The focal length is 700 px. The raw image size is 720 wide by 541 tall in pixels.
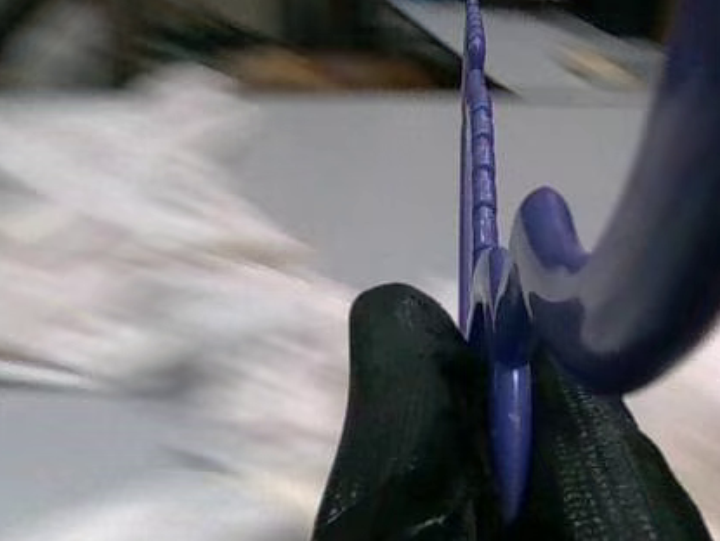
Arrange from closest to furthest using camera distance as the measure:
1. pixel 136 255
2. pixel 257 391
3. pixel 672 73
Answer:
1. pixel 672 73
2. pixel 257 391
3. pixel 136 255

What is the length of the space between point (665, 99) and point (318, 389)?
0.871 ft

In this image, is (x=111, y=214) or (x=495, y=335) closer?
(x=495, y=335)

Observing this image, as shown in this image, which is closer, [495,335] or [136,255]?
[495,335]

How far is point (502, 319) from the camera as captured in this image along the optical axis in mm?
75

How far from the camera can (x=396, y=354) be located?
7.5 centimetres

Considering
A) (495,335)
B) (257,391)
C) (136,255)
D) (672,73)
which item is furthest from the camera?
(136,255)

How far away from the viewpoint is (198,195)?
0.506 metres

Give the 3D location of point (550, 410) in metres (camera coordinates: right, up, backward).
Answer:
(0.018, -0.013, -0.066)

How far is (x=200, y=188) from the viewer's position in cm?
51.8

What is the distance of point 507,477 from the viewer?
65 millimetres

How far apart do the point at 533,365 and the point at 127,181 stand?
1.619ft

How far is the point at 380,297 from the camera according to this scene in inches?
3.54

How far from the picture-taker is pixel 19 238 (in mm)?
448

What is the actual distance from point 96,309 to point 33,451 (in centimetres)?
9.2

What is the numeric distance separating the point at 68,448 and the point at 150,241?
165 mm

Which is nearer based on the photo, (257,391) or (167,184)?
(257,391)

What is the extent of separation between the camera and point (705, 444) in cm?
27.8

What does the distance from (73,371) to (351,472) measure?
1.013 ft

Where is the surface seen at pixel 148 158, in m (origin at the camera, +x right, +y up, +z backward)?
(-0.163, 0.086, -0.558)

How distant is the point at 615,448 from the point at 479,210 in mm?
69

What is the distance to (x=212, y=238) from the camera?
1.452 ft

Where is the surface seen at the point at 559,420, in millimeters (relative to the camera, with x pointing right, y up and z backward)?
(19, -14, -65)
